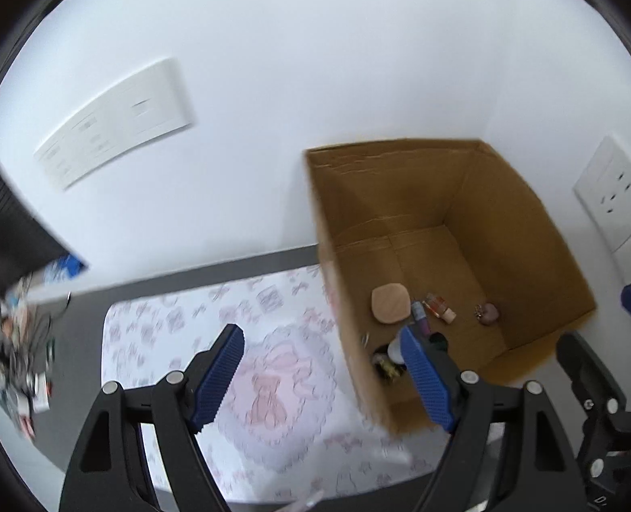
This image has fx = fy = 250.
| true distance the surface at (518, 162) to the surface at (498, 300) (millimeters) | 216 |
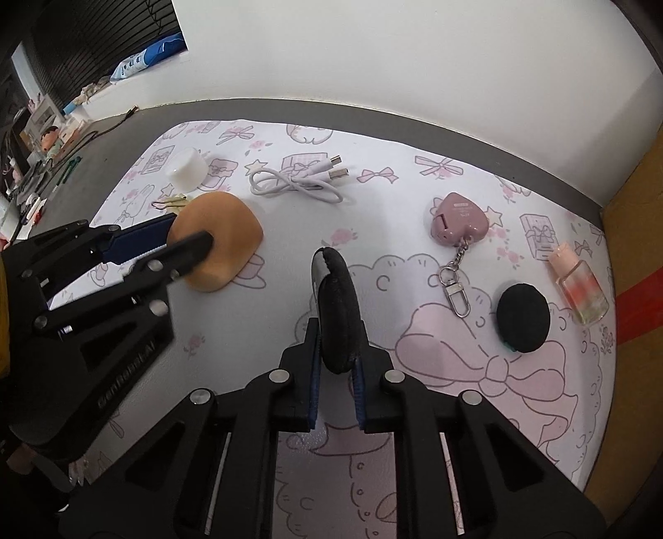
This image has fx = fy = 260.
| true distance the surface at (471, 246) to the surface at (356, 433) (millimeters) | 134 |
